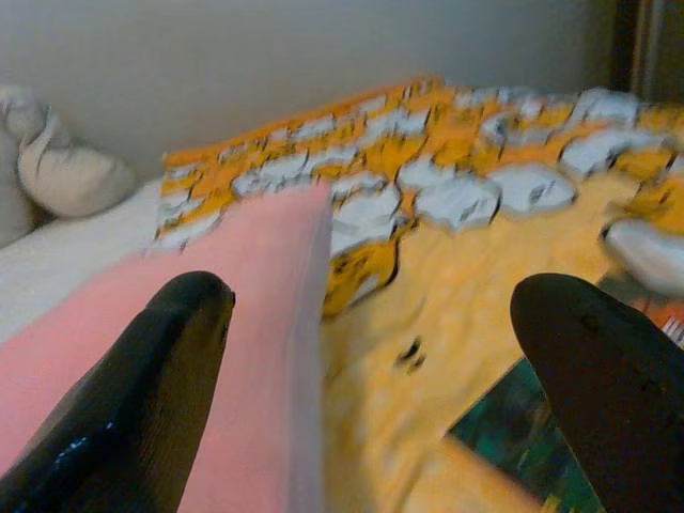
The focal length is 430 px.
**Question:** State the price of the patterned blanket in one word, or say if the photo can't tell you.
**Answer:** Unknown

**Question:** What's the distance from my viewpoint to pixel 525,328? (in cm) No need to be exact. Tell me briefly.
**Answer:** 10 cm from the camera.

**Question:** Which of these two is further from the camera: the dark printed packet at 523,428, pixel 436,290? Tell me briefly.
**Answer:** Pixel 436,290, by depth.

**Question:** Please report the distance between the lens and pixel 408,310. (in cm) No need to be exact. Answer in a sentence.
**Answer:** I'd estimate 40 cm.

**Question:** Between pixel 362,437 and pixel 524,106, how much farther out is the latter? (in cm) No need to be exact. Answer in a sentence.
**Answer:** It's 56 cm deeper.

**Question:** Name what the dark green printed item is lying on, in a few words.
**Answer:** the yellow patterned fabric

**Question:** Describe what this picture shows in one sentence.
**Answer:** Two dark gripper fingers reach over a yellow and orange cartoon-patterned fabric, with a pink block-like object, a dark printed item and a pale, rounded cushion-like object around it.

